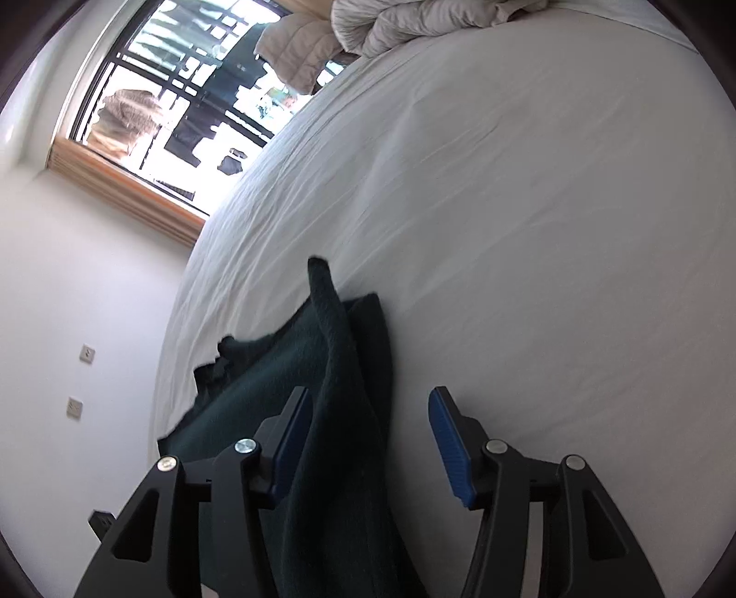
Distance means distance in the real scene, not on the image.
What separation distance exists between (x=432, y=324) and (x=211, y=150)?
4.068m

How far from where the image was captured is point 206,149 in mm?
2775

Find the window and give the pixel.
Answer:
(185, 102)

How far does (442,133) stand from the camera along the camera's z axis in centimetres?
21.9

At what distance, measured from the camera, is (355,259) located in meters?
0.227

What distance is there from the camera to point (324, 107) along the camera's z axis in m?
0.623

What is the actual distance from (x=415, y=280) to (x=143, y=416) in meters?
1.699

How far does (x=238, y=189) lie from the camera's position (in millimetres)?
963

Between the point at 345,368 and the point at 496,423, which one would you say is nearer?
the point at 496,423

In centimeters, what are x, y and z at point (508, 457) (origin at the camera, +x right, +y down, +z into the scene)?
(4.2, 4.1, 7.0)

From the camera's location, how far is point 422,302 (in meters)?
0.166

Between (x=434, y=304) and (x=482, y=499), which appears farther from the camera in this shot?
(x=434, y=304)

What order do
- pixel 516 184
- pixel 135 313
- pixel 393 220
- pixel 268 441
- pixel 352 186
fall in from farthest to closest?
pixel 135 313 > pixel 352 186 > pixel 393 220 > pixel 516 184 > pixel 268 441

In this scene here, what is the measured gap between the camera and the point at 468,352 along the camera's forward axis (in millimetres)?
135

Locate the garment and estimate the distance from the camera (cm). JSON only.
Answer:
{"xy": [340, 405], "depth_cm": 14.4}

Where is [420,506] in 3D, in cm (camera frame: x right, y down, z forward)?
(2.5, 9.2, 11.7)

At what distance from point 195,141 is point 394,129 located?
3.892 metres

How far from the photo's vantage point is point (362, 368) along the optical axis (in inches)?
6.38

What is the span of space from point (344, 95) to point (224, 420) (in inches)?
29.03
